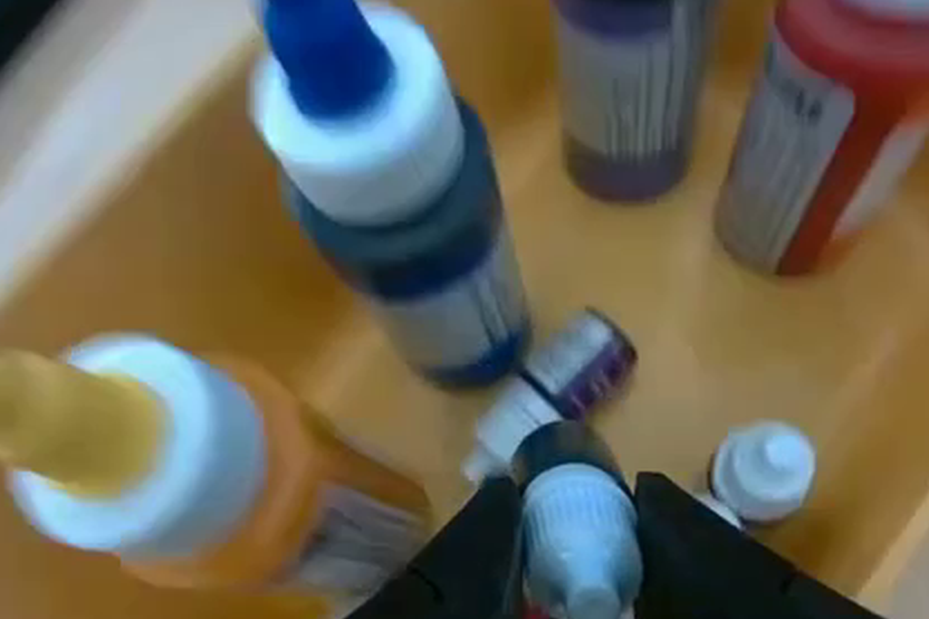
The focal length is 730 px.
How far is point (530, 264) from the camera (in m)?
0.192
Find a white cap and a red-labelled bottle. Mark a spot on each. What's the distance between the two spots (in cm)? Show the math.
White cap: at (762, 472), depth ≈ 13.0 cm
Red-labelled bottle: at (883, 34), depth ≈ 11.0 cm
Offset in the image plane ≈ 7.0 cm
Depth offset = 13.0 − 11.0 = 2.0 cm
Distance = √(offset in the image plane² + depth offset²) = √(7.0² + 2.0²) = 7.3 cm
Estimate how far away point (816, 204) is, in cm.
14.9
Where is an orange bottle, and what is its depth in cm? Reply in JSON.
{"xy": [182, 472], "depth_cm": 8.7}
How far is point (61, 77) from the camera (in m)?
0.238
